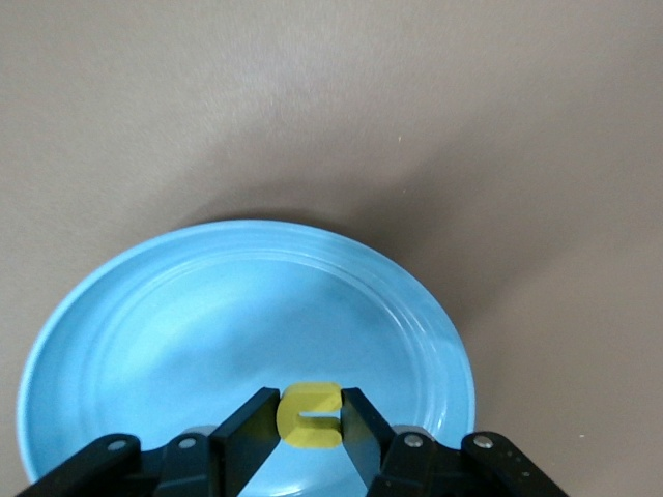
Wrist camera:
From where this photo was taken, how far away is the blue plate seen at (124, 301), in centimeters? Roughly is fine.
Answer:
17 centimeters
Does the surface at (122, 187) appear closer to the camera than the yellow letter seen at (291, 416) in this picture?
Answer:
No
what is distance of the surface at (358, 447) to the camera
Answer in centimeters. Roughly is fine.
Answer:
11 centimeters
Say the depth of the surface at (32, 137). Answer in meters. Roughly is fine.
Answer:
0.16 meters
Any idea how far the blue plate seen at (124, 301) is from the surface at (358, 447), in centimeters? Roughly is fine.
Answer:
12 centimeters
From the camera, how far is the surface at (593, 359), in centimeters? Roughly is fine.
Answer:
21 centimeters
